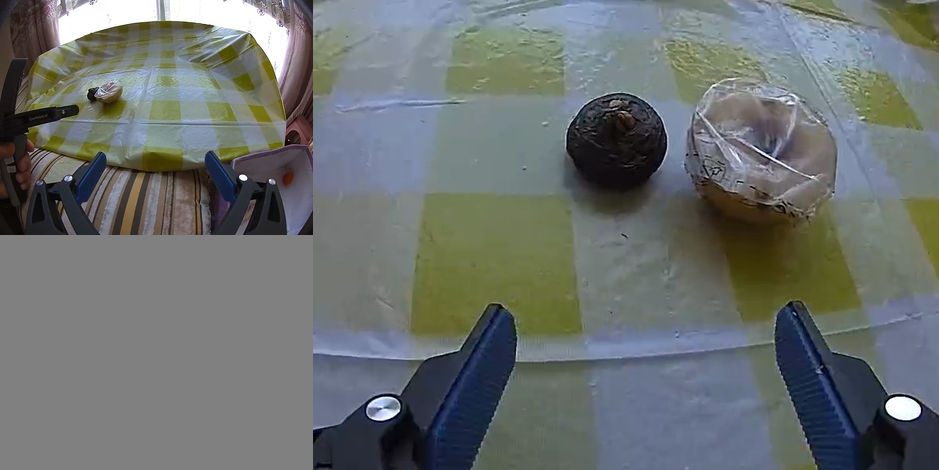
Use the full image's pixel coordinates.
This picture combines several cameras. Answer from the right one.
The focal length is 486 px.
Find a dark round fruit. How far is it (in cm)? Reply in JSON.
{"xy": [617, 141], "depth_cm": 17.9}
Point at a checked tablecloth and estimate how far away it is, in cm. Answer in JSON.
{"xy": [491, 252], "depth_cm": 16.2}
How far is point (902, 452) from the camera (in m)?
0.062
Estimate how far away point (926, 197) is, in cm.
23.8
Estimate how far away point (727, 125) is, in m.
0.183
